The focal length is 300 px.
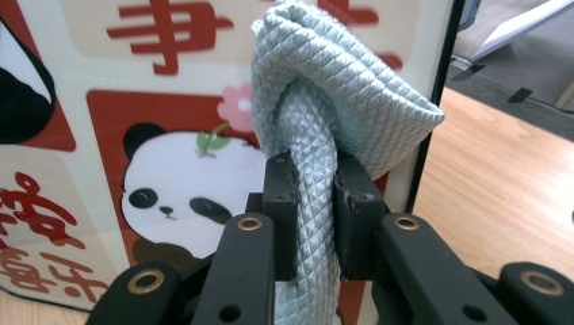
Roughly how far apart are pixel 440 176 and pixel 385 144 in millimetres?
233

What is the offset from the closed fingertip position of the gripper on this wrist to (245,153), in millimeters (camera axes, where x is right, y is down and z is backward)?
(-26, -10, -10)

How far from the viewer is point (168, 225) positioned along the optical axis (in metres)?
0.15

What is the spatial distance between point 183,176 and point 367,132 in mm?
87

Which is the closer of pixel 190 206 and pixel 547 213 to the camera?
pixel 190 206

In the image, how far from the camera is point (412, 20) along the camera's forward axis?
0.09m

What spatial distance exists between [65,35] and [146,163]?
5.6 cm

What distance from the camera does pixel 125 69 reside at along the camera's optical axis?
109 mm

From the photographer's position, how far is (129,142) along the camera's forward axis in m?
0.13

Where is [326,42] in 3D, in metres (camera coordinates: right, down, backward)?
(0.010, -0.030, -0.073)

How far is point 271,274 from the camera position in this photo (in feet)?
0.18

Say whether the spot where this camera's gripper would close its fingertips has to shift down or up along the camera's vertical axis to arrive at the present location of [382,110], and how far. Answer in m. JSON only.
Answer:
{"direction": "up", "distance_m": 0.020}

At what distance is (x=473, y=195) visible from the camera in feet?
0.88

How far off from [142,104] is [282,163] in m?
0.07

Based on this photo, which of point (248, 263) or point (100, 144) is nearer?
point (248, 263)

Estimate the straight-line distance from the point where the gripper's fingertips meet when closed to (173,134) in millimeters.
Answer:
59

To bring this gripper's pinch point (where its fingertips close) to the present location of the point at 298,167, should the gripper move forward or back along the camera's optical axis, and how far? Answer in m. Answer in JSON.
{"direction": "back", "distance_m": 0.026}

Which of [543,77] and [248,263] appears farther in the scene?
[543,77]

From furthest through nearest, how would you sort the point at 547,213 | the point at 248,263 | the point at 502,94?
1. the point at 502,94
2. the point at 547,213
3. the point at 248,263

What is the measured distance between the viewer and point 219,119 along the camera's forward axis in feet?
0.38

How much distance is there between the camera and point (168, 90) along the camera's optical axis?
111 mm

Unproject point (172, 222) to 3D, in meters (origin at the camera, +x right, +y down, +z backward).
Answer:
(-0.058, 0.031, -0.151)

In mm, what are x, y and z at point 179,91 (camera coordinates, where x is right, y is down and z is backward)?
(-40, -27, -110)

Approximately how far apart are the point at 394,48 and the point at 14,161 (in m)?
0.18

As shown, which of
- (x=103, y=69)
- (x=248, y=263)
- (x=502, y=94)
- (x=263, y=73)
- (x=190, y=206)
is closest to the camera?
(x=248, y=263)

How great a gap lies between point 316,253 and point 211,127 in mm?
66

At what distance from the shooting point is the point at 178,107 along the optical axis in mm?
114
